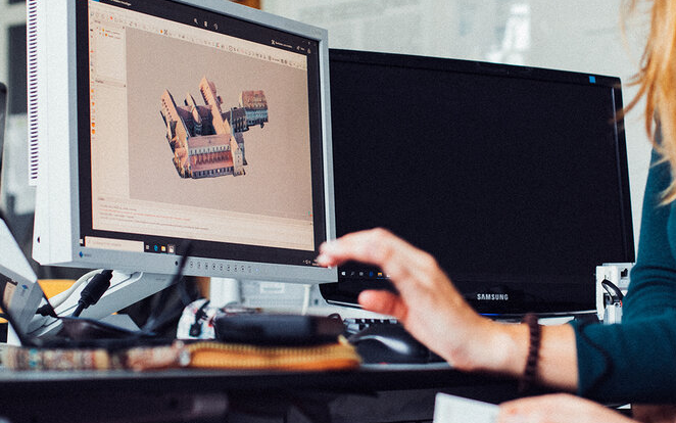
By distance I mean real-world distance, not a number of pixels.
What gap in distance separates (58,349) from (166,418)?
0.16m

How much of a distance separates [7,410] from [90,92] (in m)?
0.60

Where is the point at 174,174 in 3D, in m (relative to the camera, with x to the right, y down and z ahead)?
(-0.20, -0.05, 1.27)

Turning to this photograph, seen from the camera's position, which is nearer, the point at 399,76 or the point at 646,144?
the point at 399,76

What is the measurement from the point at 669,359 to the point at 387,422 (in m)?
0.33

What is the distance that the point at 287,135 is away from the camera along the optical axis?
140 cm

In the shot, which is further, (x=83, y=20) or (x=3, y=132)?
(x=3, y=132)

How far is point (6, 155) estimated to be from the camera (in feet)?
12.8

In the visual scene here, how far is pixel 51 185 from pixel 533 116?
2.39 ft

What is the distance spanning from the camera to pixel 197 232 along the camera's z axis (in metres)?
1.29

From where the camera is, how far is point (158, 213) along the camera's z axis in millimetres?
1248

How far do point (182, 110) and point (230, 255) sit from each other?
194mm

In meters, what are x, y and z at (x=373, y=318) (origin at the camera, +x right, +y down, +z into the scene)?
(0.05, 0.16, 1.54)

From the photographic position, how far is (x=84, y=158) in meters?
1.18

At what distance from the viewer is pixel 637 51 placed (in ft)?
8.53

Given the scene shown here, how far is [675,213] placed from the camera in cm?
111

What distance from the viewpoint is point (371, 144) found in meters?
1.48

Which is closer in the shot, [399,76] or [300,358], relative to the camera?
[300,358]

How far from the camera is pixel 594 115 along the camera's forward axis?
1570 mm

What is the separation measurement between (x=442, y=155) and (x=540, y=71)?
224mm

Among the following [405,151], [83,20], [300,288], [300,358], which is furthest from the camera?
[300,288]

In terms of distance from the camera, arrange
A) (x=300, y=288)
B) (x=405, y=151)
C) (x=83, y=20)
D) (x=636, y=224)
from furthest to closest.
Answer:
1. (x=300, y=288)
2. (x=636, y=224)
3. (x=405, y=151)
4. (x=83, y=20)

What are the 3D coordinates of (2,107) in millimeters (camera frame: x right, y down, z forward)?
(-525, -163, 1626)
